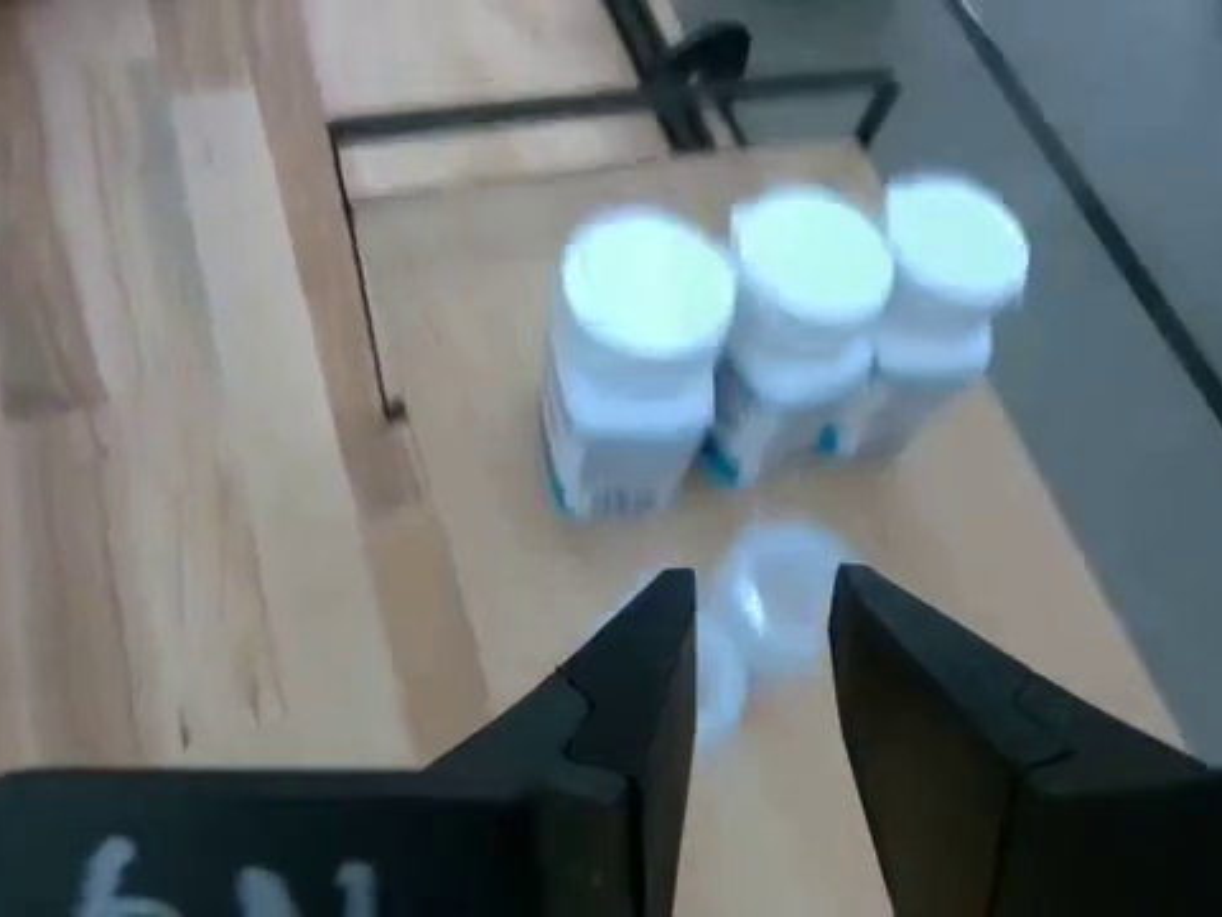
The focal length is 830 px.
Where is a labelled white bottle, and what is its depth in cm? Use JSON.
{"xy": [958, 238], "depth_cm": 21.0}
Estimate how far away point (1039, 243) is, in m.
1.83
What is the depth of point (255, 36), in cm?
47.8
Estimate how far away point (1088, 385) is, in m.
1.68
